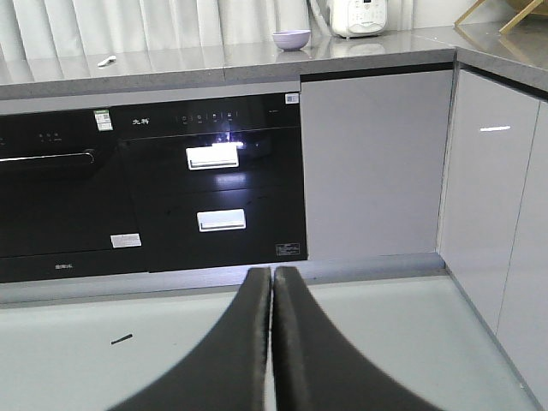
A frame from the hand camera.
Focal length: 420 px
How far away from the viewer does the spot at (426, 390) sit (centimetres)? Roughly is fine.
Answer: Roughly 117 centimetres.
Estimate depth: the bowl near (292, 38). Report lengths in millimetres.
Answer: Roughly 1430 millimetres.
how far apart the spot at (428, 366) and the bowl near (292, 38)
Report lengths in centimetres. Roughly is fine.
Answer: Roughly 109 centimetres.
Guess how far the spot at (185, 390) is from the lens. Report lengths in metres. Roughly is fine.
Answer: Roughly 0.06 metres.
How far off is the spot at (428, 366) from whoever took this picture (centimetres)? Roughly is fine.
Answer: Roughly 124 centimetres.
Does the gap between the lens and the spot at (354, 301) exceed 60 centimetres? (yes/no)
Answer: Yes.
